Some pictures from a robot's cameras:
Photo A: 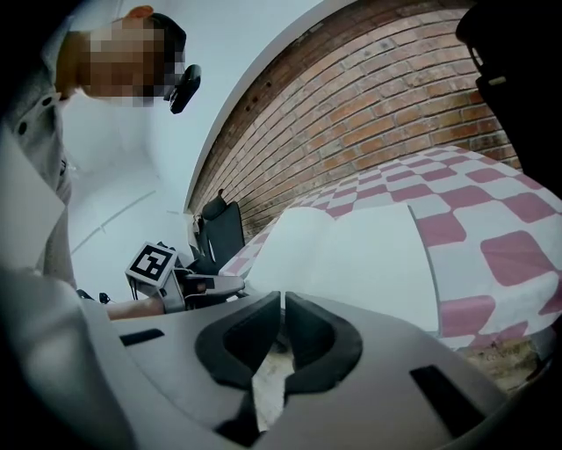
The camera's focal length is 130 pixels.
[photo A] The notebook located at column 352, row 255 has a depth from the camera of 16.9 centimeters.
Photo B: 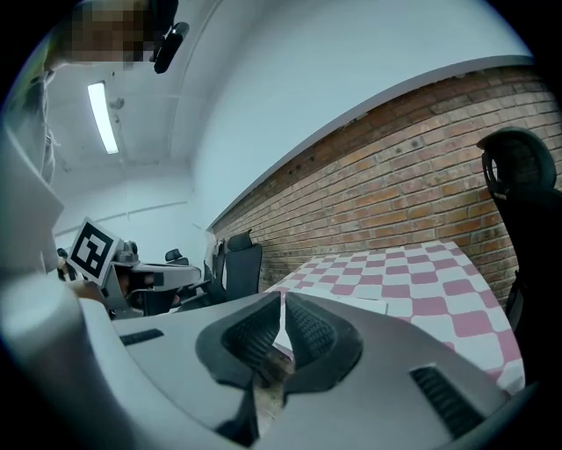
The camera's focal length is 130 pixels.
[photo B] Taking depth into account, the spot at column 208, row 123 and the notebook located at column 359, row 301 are 239.0 centimeters apart.
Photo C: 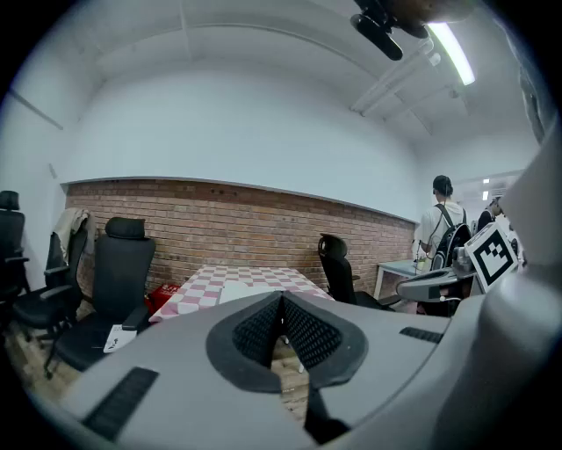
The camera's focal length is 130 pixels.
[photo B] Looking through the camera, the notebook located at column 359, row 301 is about 31.7 centimeters away.
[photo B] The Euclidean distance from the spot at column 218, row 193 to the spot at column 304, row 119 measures 134.2 centimeters.
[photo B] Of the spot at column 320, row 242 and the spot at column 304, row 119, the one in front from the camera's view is the spot at column 304, row 119.
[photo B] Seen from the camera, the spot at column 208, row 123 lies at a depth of 147.4 centimeters.
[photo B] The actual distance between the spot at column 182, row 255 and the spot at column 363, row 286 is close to 284.0 centimeters.
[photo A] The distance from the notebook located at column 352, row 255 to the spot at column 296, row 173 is 64.7 centimeters.
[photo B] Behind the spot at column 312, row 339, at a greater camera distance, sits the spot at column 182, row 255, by 210.4 centimeters.
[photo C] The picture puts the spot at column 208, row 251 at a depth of 100.9 centimeters.
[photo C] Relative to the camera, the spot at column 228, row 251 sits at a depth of 105.5 centimeters.
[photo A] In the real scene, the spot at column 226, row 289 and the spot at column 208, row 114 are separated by 98.5 centimeters, point to point.
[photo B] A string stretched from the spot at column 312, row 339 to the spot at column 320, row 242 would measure 82.9 centimeters.
